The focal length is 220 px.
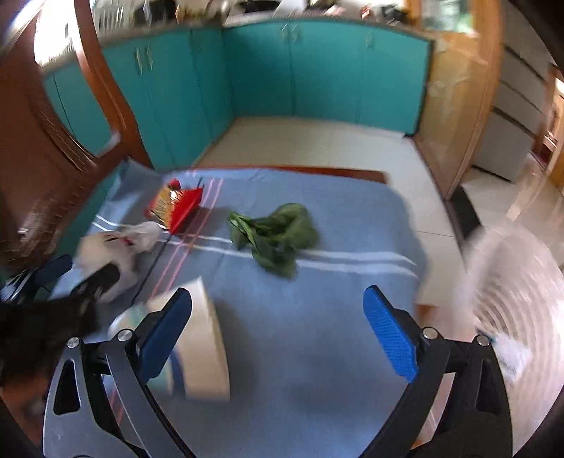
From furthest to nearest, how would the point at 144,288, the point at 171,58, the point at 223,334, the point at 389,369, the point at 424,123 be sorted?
the point at 424,123 → the point at 171,58 → the point at 144,288 → the point at 223,334 → the point at 389,369

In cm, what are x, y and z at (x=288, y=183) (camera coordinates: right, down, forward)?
(1.1, -5.4, 25.6)

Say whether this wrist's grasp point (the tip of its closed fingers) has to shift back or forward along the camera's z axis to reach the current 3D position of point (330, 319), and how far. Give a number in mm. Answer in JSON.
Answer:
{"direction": "forward", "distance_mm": 26}

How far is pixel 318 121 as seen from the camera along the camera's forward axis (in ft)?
4.272

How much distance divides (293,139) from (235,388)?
50.80 inches

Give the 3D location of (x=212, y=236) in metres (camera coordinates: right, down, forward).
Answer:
(-0.070, 0.008, 0.222)

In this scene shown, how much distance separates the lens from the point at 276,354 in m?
0.142

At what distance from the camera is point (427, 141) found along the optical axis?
1017 millimetres

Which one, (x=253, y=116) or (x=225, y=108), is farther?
(x=253, y=116)

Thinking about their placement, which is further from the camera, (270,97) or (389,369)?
(270,97)

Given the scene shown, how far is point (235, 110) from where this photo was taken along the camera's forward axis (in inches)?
52.48

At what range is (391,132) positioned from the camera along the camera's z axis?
4.023 ft

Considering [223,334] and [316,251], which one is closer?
[223,334]

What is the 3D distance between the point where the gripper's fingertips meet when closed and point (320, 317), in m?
0.053

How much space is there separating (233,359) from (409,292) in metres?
0.154

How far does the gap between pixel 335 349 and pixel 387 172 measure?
3.506ft

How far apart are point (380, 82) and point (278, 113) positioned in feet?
2.319

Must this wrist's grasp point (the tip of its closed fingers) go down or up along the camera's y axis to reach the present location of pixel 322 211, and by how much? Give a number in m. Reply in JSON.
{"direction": "up", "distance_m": 0.054}

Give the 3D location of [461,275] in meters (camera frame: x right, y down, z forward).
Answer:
(0.693, 0.176, 0.592)

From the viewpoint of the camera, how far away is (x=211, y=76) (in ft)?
3.158

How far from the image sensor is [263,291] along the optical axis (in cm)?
17.8

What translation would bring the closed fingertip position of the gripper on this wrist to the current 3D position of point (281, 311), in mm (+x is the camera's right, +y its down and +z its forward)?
(1, 30, 35)

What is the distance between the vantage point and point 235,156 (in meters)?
1.134

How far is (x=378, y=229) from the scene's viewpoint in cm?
20.3

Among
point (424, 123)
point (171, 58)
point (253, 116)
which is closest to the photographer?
point (171, 58)

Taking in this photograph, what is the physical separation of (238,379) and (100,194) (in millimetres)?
364

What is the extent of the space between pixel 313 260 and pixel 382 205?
0.349 ft
